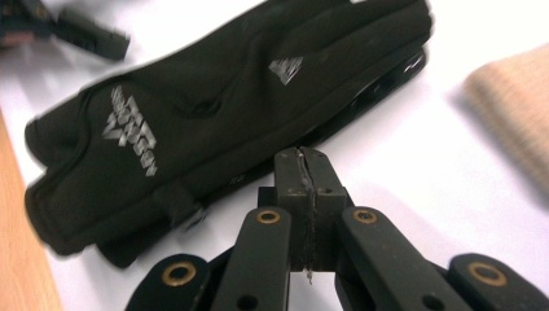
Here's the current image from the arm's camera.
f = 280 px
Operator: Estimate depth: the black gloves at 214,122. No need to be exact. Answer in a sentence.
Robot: The depth of the black gloves at 214,122 is 13 cm.
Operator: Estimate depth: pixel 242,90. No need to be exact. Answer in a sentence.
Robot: The depth of pixel 242,90 is 13 cm.
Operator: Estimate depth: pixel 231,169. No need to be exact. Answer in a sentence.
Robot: The depth of pixel 231,169 is 13 cm.
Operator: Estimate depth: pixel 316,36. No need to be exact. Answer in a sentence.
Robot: The depth of pixel 316,36 is 14 cm.
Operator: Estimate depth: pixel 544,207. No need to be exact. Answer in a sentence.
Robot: The depth of pixel 544,207 is 12 cm.
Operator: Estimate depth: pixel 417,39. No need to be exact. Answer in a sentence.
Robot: The depth of pixel 417,39 is 15 cm.
